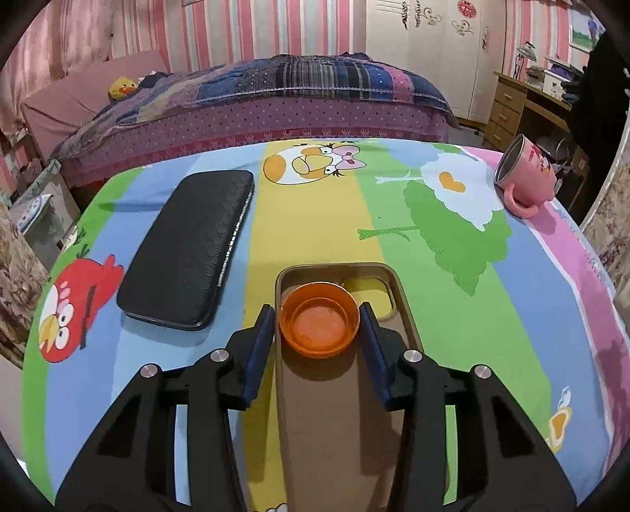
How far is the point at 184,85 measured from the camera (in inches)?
32.69

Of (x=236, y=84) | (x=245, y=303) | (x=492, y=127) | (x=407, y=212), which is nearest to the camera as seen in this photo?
(x=245, y=303)

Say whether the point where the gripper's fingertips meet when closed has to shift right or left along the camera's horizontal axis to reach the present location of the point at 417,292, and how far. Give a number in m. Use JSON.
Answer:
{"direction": "right", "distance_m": 0.067}

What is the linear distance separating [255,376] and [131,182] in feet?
1.028

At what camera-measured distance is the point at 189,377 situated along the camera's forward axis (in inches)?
2.64

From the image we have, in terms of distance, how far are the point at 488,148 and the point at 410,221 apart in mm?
2213

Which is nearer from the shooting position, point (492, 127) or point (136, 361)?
point (136, 361)

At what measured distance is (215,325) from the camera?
0.438 feet

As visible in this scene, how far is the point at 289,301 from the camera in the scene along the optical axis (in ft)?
0.395

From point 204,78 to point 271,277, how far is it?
120.5 centimetres

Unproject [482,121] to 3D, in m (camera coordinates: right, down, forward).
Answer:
(1.855, -1.426, 1.928)

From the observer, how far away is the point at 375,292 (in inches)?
5.69

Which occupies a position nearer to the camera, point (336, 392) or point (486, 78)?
point (336, 392)

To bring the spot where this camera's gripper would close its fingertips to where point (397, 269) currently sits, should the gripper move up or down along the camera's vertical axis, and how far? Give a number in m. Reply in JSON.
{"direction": "up", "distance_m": 0.022}

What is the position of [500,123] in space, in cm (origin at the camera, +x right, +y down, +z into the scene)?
(153.9, -105.6, 137.0)

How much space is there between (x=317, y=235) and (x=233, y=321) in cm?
8.7

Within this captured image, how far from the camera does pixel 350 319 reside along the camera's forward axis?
11.6cm

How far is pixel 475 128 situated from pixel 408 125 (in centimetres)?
196.3

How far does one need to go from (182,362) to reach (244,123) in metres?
0.912

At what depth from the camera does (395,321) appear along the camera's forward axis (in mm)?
130

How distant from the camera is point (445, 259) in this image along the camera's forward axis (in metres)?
0.164

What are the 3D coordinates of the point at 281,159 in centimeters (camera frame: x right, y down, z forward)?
(-3.5, -9.6, 24.4)

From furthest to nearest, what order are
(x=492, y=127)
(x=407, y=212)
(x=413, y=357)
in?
1. (x=492, y=127)
2. (x=407, y=212)
3. (x=413, y=357)

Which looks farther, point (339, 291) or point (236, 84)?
point (236, 84)

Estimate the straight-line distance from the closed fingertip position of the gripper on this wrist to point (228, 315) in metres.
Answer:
0.053

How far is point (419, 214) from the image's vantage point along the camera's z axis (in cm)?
19.7

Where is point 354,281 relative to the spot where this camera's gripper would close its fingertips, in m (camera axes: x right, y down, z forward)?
(0.025, -0.016, 0.020)
